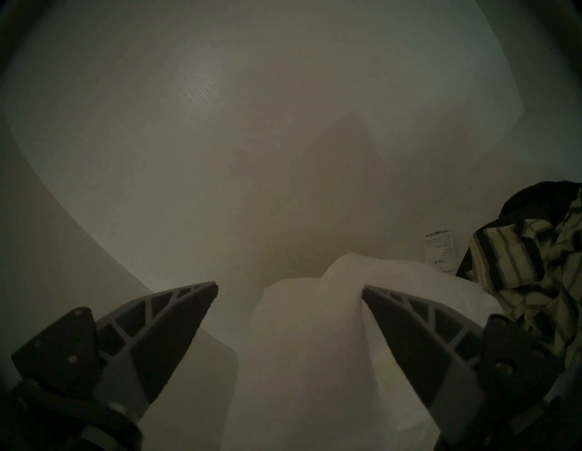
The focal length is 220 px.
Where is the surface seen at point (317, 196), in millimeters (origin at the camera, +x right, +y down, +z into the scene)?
(50, -51, 394)

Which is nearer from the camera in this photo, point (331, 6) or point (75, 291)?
point (75, 291)

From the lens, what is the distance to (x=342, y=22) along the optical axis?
31.0 cm

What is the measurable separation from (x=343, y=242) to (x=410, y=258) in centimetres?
12.7

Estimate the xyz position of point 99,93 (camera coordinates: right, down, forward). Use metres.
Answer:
(-0.292, -0.201, 0.273)

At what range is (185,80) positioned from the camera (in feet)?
0.98

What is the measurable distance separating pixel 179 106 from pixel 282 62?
0.559ft

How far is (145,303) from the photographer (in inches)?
3.02

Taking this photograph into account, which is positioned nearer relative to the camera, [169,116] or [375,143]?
[169,116]

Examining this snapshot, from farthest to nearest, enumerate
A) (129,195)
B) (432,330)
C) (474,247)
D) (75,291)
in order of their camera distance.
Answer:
(129,195)
(474,247)
(75,291)
(432,330)

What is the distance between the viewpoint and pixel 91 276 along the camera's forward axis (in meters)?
0.29

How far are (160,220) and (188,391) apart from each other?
0.28 meters

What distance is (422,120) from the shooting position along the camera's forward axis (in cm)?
38.9

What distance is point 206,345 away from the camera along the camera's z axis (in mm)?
409

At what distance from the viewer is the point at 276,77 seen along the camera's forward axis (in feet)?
1.06

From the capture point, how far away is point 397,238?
45.6 centimetres

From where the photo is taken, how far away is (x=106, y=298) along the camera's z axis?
0.29 m

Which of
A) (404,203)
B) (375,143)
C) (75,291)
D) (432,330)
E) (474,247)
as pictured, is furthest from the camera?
(404,203)

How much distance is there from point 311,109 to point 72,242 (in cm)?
43.7

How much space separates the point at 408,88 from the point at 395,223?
0.849 ft

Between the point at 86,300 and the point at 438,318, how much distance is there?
1.273 ft

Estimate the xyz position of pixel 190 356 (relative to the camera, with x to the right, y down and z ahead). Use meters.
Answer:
(-0.173, 0.230, 0.355)

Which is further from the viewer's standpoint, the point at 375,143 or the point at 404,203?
the point at 404,203
